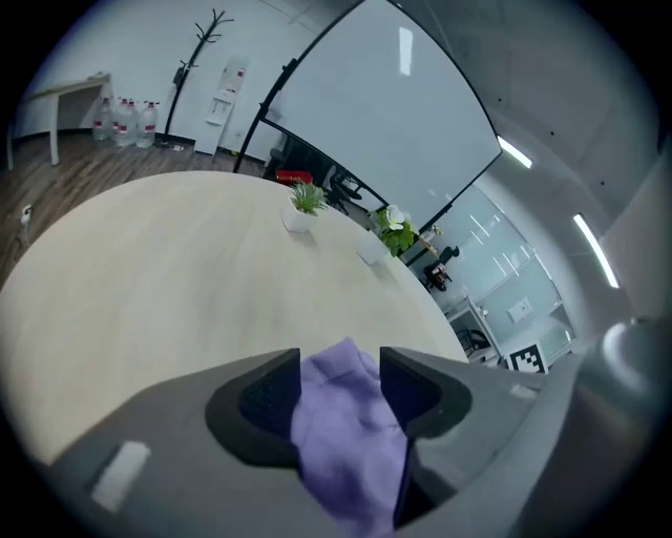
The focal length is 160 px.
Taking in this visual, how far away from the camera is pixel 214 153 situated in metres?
1.49

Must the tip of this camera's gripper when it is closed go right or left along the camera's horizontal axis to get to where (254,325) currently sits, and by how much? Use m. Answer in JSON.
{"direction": "left", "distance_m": 0.089}

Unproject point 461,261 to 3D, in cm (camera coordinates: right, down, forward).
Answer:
(253.6, -23.5, 277.4)

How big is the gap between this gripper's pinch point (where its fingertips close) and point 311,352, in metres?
0.07

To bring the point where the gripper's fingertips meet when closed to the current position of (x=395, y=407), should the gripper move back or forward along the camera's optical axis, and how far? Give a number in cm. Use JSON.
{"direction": "back", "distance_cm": 4.3}

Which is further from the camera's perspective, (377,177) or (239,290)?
(377,177)

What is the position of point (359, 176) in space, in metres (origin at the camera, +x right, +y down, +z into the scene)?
(0.119, -0.528, 0.784)

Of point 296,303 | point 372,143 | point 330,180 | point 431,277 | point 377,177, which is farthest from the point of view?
point 431,277

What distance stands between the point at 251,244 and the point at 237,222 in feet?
0.15

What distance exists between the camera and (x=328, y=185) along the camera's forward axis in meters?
2.61

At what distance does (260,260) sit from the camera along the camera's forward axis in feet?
0.64

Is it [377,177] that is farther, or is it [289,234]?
[377,177]

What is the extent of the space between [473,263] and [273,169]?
11.870ft

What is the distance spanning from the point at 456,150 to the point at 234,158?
260.9 centimetres

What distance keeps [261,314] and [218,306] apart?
1.71 inches

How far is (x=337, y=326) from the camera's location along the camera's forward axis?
20.6 centimetres

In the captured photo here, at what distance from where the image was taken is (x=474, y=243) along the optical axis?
260.5cm

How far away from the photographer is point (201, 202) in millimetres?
180

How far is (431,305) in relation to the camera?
1.738ft

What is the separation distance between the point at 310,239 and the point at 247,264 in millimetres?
145

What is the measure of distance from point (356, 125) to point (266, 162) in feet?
7.10

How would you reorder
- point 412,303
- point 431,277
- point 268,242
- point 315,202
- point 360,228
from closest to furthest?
point 268,242, point 315,202, point 412,303, point 360,228, point 431,277

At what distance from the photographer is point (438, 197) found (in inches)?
34.93

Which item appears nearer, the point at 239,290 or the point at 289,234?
the point at 239,290

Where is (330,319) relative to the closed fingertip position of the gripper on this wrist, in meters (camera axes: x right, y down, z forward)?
(-0.018, 0.010, 0.095)

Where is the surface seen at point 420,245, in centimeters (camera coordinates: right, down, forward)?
(172.2, -56.8, 306.6)

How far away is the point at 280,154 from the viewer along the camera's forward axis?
2.589ft
